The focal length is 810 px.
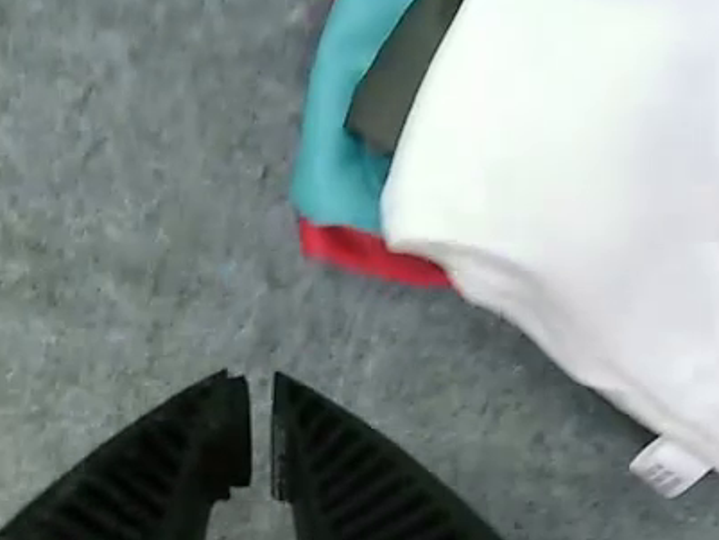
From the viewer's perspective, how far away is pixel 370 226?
0.207 meters

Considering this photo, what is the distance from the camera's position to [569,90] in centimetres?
19.2

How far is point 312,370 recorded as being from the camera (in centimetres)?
26.0

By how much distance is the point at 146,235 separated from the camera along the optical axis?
0.800ft

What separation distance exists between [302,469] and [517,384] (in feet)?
0.574

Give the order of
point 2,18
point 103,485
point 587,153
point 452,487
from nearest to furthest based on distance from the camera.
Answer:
point 103,485
point 587,153
point 2,18
point 452,487

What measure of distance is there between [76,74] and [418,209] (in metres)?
0.113

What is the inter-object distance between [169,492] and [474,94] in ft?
0.402

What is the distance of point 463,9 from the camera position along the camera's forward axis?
19.2cm

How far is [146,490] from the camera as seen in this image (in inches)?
3.98

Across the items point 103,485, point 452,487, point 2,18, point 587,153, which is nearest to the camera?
point 103,485

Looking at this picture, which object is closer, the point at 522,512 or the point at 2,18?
the point at 2,18

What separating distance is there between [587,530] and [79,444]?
0.573ft

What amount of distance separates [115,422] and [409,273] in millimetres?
106

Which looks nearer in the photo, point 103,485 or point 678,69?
point 103,485

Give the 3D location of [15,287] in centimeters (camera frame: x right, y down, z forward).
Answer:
(-10.5, 0.5, 24.3)

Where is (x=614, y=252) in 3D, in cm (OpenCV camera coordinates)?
(5.9, -0.4, 19.5)

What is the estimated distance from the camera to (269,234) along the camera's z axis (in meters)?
0.248

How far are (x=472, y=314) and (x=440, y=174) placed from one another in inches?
3.39

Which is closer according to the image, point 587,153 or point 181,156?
point 587,153

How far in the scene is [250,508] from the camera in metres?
0.268

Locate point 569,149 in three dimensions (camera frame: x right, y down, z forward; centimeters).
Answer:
(4.8, -2.8, 19.2)

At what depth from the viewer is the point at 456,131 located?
18.9 centimetres
